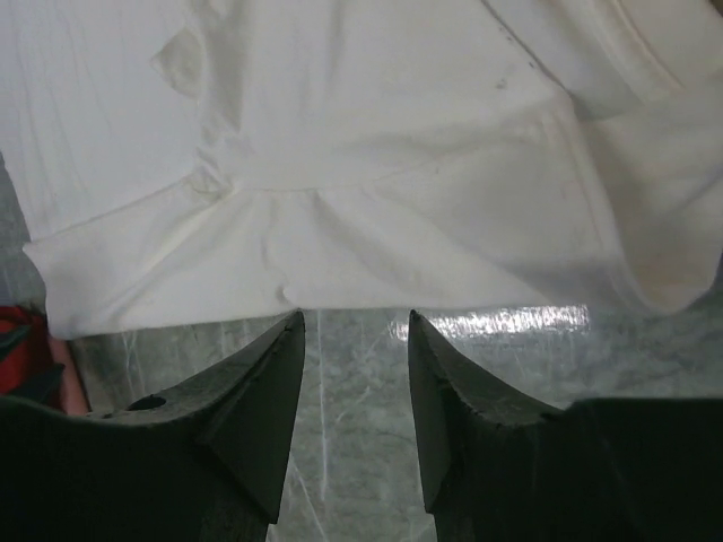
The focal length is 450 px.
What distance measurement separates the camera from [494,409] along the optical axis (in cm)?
7.2

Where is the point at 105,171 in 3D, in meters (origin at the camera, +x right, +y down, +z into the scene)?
(-0.242, -0.089, 0.400)

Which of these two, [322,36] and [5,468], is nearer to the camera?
[5,468]

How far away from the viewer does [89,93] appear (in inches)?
15.10

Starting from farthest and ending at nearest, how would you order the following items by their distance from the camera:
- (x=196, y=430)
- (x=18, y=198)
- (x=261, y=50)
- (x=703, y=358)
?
(x=18, y=198) → (x=261, y=50) → (x=703, y=358) → (x=196, y=430)

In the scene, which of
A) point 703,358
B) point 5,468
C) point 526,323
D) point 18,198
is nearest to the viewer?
point 5,468

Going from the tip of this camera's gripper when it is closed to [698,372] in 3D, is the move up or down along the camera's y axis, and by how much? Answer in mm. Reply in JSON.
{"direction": "down", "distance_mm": 20}

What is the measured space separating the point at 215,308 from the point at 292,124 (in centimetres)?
16.5

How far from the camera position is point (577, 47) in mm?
162

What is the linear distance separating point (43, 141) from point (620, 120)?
542mm

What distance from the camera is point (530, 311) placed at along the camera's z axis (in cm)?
19.8

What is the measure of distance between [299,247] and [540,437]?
243 mm

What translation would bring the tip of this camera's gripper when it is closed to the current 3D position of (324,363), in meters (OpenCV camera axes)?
(-0.025, 0.043, 0.138)

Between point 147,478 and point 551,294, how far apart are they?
17.3 centimetres

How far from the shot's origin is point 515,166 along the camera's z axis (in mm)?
186

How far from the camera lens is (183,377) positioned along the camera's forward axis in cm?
40.8

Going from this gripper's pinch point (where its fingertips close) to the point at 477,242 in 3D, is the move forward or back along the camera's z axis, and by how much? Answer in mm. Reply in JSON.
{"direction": "forward", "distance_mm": 55}

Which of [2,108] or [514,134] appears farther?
[2,108]

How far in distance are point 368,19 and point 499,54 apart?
6.9 cm

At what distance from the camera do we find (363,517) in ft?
0.994

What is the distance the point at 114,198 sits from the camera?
402 millimetres

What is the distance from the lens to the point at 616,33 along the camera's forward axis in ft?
0.507

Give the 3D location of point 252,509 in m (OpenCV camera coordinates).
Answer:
(-0.024, 0.048, 0.088)

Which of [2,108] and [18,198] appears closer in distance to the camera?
[2,108]

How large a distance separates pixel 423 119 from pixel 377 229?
0.061 m

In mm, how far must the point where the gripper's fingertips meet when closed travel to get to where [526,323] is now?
91

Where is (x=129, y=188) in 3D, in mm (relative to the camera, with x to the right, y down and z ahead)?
(-210, -70, 382)
